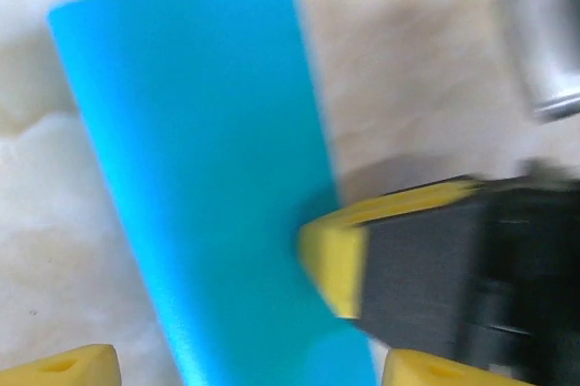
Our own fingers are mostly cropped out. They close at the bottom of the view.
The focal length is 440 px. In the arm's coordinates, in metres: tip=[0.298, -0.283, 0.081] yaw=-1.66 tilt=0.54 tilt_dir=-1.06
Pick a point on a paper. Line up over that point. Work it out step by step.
Paper: pixel (216, 252)
Going straight down, the gripper lands at: (169, 283)
Offset right in the image ≈ 0.018 m
Offset up in the image ≈ 0.009 m
Image right, in the arm's axes = (cos(yaw), sin(yaw)) = (cos(-1.66), sin(-1.66)) = (-0.089, -0.996)
Image up, in the arm's axes = (-sin(yaw), cos(yaw)) = (0.996, -0.089)
Move = offset right × image right + offset up × image up = 0.018 × (-0.089, -0.996) + 0.009 × (0.996, -0.089) = (0.007, -0.019) m
Target = tip + move = (0.298, -0.283) + (0.007, -0.019) = (0.305, -0.302) m
Distance to move = √(0.007² + (-0.019)²) = 0.02025 m
Already lined up (within 0.02 m)? 0.02025 ≥ 0.02, so no
